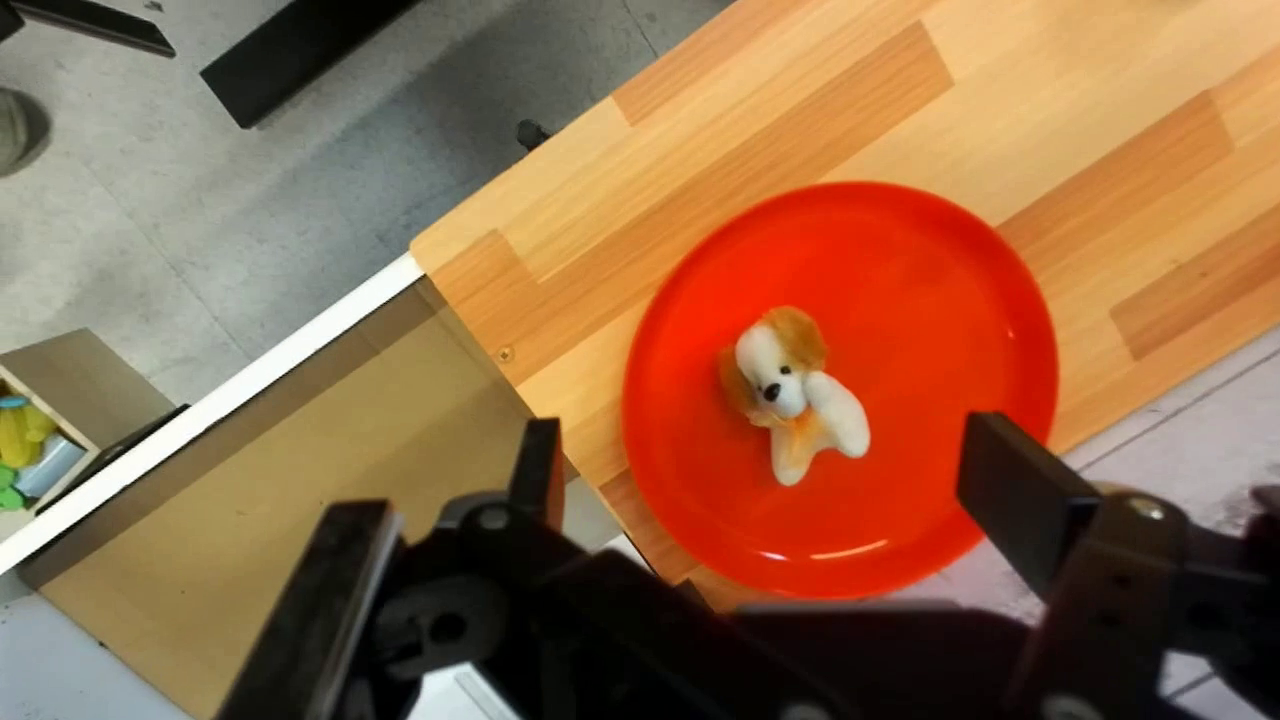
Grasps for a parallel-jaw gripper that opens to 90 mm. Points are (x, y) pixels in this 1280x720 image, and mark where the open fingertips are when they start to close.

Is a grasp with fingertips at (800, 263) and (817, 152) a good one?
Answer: Yes

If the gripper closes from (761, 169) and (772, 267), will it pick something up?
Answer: Yes

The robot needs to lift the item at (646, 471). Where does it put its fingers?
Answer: [[601, 309], [702, 343]]

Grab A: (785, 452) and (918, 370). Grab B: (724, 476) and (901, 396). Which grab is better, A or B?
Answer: B

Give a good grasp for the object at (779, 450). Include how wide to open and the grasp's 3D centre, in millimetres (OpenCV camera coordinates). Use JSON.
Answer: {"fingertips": [[704, 396], [880, 392]], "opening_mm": 71, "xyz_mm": [61, 13, 295]}

